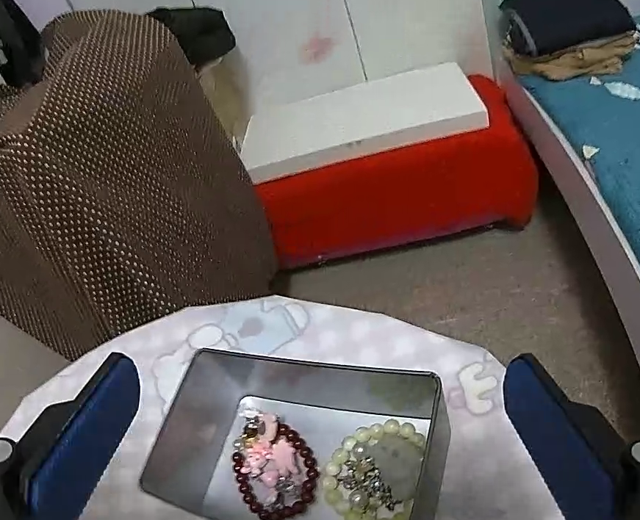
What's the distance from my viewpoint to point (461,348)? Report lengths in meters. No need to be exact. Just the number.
0.28

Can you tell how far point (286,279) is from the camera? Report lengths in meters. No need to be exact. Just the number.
1.36

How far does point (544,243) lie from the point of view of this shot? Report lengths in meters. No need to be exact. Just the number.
1.15

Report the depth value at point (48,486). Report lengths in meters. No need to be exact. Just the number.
0.06

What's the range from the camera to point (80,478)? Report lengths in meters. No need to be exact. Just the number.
0.08

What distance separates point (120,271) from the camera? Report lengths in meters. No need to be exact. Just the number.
0.66

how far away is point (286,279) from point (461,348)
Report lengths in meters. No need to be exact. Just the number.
1.09

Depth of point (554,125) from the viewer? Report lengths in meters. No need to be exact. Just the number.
0.85

